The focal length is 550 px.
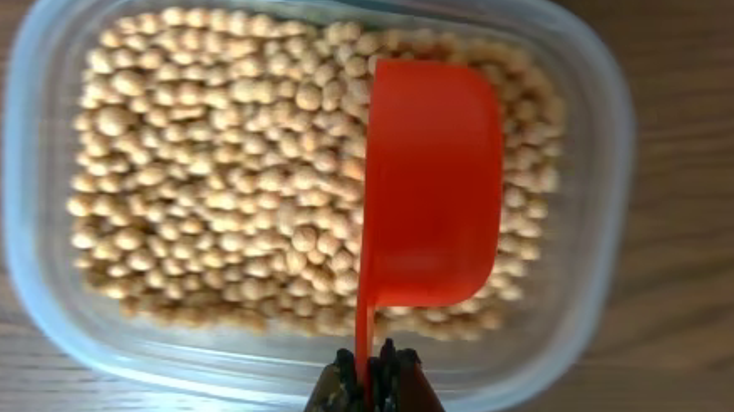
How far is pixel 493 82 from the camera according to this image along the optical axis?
15.3 centimetres

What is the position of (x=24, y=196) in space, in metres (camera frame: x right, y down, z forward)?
(-0.089, -0.002, 0.139)

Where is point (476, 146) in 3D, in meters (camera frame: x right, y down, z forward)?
(0.022, -0.012, 0.109)

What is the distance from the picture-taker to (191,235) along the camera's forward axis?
16.2cm

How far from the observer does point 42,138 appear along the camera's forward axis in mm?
139

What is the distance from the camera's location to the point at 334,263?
0.548 ft

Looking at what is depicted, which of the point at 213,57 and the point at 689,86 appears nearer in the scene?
the point at 213,57

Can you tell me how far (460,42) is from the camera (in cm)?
15.1

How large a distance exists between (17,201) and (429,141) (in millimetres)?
108

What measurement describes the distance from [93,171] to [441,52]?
10.2 cm

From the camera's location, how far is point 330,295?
0.169 metres

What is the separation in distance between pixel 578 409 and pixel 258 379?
152 millimetres

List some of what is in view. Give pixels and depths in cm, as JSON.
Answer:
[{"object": "beans", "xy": [227, 159], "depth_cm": 15.9}, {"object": "red scoop", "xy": [431, 183], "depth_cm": 10.5}]

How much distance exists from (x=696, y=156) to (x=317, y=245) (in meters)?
0.159

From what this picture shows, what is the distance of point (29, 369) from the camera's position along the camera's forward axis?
0.222 m

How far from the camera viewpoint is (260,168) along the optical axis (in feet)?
0.526

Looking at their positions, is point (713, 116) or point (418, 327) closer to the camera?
point (418, 327)

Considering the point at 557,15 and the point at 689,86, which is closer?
the point at 557,15
